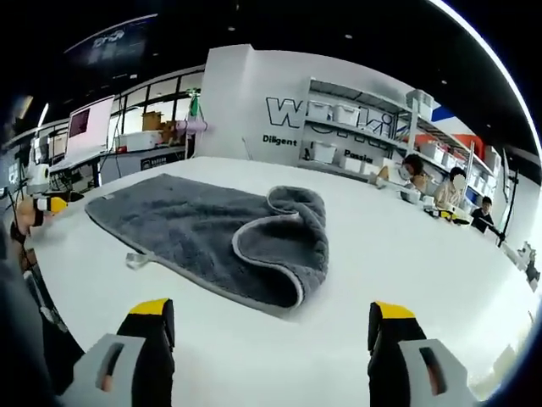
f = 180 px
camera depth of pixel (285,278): 0.18 m
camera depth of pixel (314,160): 2.17 m
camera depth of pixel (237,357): 0.11 m
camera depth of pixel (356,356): 0.11 m
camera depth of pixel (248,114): 2.40 m
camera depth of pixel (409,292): 0.19 m
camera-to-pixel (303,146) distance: 2.49 m
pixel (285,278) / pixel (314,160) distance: 2.22 m
